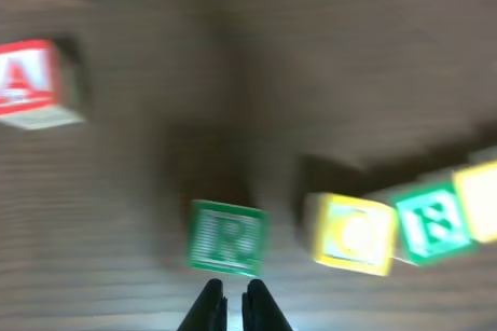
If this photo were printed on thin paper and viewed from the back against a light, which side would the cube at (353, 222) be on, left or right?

left

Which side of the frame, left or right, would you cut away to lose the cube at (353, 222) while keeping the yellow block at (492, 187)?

left

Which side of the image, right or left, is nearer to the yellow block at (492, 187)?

right

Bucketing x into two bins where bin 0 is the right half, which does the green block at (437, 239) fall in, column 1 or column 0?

column 0

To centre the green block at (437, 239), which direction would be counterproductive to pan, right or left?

left

